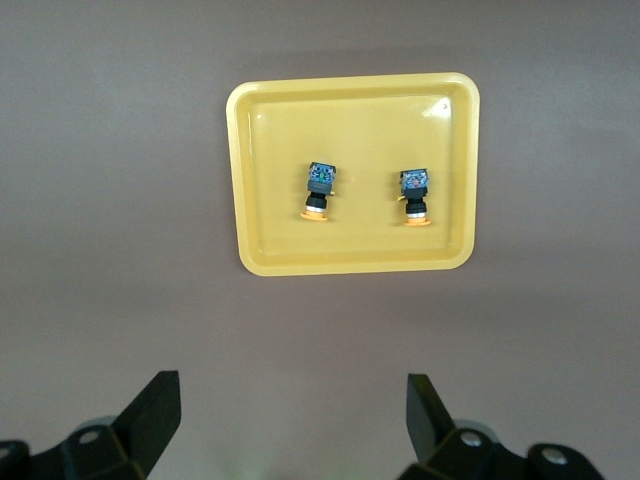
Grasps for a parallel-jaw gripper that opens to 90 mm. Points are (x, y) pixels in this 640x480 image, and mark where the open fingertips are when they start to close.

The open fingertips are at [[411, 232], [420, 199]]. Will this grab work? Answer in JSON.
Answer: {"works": false, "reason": "finger_hits_object"}

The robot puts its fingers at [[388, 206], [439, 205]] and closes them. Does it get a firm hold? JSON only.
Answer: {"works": true}

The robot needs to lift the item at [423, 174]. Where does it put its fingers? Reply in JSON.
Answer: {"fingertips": [[394, 199], [431, 194]]}

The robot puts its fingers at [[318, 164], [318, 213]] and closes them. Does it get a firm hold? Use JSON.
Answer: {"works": false, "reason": "too_narrow"}

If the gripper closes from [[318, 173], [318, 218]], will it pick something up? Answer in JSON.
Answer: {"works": false, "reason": "finger_hits_object"}

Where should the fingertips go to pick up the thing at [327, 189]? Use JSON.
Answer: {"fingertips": [[300, 187], [337, 194]]}

